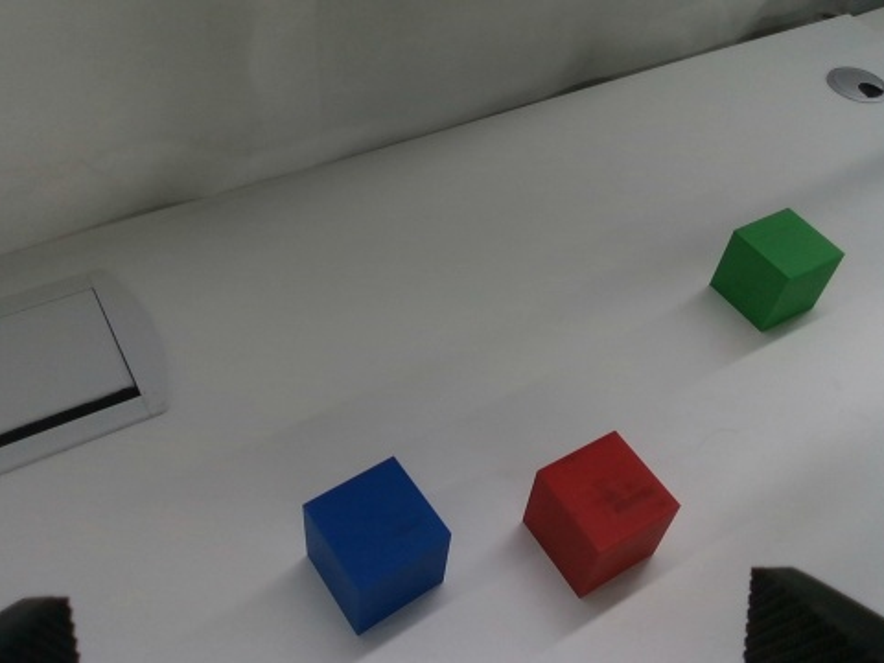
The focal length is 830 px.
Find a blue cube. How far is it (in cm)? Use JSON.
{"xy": [376, 533], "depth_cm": 36.3}
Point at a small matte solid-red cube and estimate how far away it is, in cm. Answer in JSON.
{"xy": [601, 507], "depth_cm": 37.1}
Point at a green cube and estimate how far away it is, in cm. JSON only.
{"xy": [778, 266], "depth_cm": 48.3}
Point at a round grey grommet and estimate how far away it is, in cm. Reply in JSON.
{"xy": [855, 83], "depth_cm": 68.8}
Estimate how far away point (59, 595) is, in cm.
39.3
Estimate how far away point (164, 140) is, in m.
0.52
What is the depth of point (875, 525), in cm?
42.3
